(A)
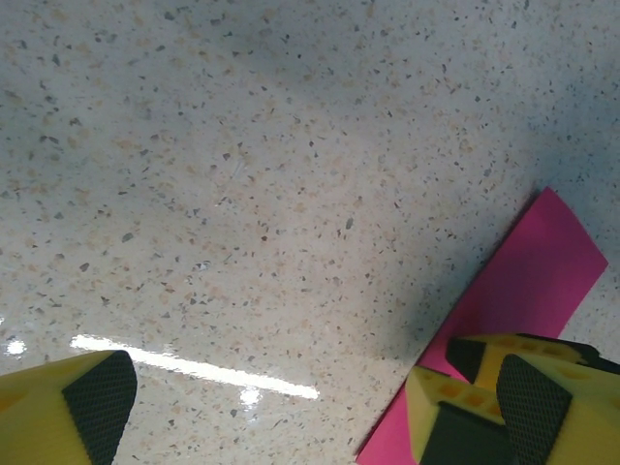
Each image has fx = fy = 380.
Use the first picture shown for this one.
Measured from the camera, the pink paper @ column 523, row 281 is 9.1 inches away.
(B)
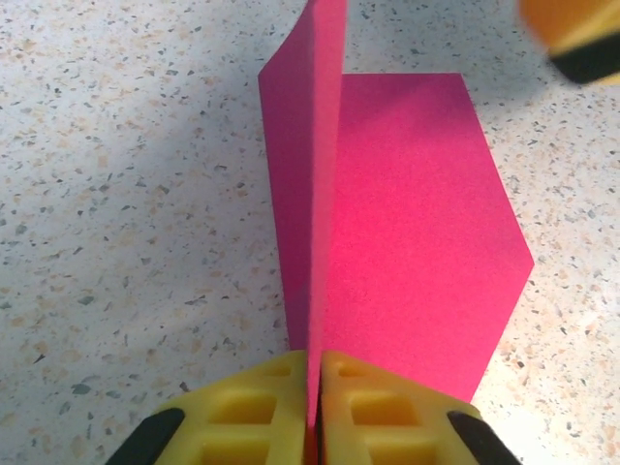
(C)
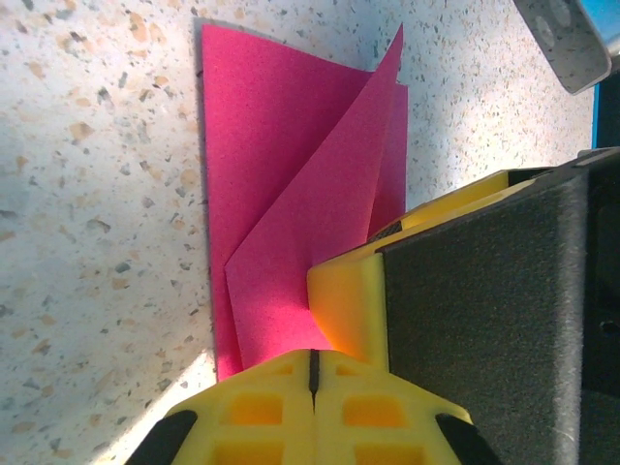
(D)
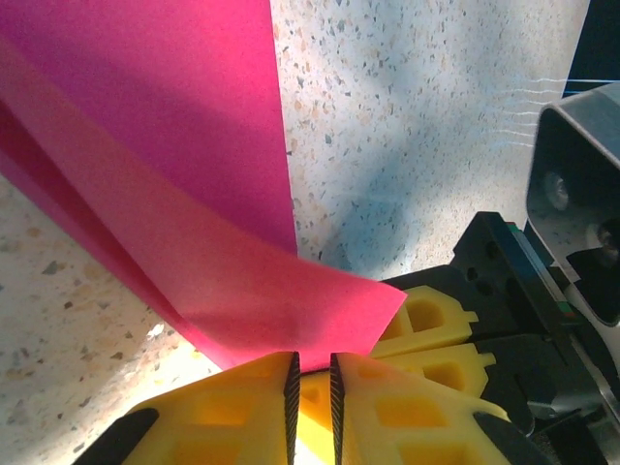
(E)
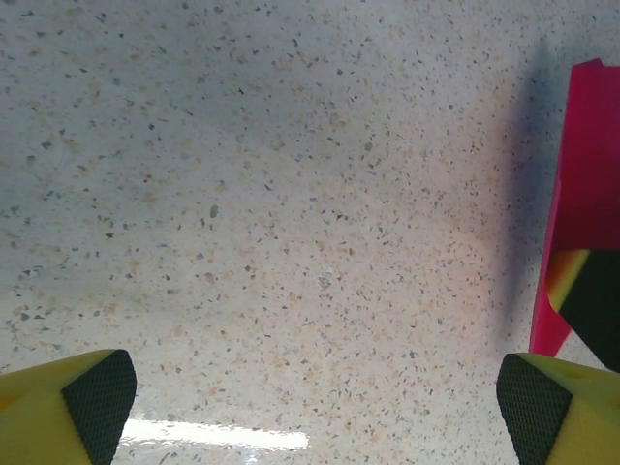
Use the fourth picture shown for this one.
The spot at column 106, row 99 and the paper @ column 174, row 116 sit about 0.6 inches from each other.
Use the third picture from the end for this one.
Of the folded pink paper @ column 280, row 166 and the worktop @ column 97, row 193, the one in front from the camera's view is the worktop.
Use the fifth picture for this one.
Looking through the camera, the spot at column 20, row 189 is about 5.2 inches away.
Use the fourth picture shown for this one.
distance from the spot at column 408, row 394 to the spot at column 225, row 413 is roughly 1.4 inches
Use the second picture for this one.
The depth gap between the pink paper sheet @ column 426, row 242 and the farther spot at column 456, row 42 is 1.8 inches.
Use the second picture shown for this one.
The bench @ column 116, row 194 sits 5.3 inches from the camera.
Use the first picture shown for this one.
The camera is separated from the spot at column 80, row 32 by 4.9 inches.
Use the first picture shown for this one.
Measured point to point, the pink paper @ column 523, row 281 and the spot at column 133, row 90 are 9.2 inches apart.
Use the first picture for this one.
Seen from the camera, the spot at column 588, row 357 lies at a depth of 7.1 inches.
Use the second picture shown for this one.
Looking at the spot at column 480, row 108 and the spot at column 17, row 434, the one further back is the spot at column 480, row 108.
